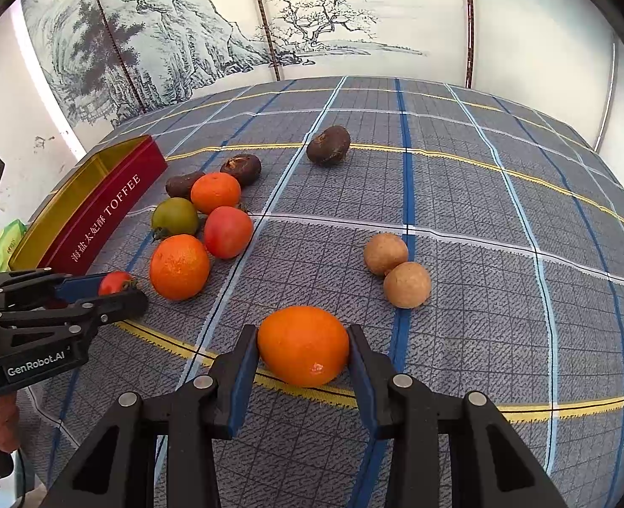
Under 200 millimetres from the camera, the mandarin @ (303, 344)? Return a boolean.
True
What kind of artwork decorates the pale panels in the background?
They show an ink-style landscape with rocky mountains and trees.
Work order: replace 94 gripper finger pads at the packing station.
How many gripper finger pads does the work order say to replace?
94 finger pads
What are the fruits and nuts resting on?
They are resting on a surface covered with a grey checked cloth.
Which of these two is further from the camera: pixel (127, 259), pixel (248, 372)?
Pixel (127, 259).
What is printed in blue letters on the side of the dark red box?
The lettering on the dark red box is white, not blue, and it reads "NANYANG TO COFFEE".
